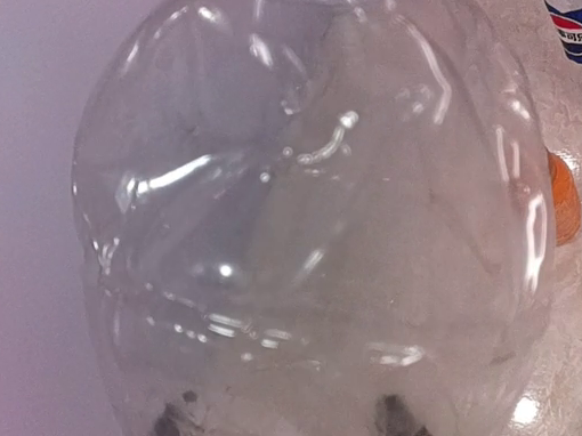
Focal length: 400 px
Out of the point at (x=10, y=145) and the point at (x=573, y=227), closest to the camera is the point at (x=573, y=227).
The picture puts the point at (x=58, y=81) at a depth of 20 inches.
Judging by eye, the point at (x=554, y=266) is 13 inches from the camera.
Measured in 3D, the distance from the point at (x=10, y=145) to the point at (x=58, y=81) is 5 inches.
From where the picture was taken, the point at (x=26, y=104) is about 19 inches away.
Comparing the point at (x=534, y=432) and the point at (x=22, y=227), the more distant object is the point at (x=22, y=227).
